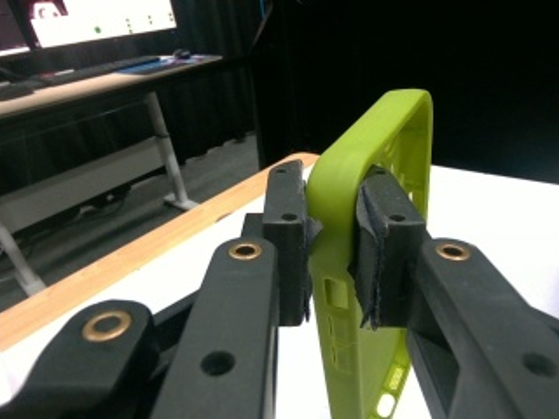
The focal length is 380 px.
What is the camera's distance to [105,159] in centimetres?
180.5

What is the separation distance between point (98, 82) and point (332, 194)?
4.599 ft

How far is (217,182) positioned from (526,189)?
6.144ft

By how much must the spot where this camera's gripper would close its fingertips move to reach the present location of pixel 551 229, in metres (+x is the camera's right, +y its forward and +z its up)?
(0.277, 0.280, -0.020)

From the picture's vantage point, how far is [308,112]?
160.3 centimetres

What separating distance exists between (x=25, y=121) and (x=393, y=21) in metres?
1.07

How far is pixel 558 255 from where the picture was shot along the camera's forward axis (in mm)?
355

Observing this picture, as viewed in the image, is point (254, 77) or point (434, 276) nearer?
point (434, 276)

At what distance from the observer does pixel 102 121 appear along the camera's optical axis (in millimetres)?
1961

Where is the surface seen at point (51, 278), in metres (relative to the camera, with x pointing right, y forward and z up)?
(-0.958, 1.647, -0.291)

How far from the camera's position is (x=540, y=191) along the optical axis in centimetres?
45.6

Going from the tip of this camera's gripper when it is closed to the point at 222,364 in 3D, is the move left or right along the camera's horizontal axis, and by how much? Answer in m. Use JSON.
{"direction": "left", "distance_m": 0.025}

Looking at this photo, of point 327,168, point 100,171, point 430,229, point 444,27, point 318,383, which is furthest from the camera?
point 100,171

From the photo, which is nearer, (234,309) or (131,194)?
(234,309)

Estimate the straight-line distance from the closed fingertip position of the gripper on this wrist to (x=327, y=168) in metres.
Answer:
0.02

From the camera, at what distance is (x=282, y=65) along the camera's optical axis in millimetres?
1484

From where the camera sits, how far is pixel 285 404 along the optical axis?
0.27m

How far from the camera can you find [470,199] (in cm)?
46.5

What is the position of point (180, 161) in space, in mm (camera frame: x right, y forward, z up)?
(-627, 2468, 307)

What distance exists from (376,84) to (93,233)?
1.52 m

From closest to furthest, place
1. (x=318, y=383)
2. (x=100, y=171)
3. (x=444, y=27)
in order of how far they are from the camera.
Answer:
(x=318, y=383) < (x=444, y=27) < (x=100, y=171)

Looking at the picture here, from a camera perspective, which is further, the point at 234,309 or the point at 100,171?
the point at 100,171

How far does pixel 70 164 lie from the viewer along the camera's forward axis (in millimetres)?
1926

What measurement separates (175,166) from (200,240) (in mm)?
1509

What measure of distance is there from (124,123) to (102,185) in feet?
1.39

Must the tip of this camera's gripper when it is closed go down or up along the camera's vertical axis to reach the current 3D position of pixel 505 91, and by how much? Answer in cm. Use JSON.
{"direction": "up", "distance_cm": 31.7}

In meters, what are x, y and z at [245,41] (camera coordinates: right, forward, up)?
(-0.224, 2.545, 1.126)
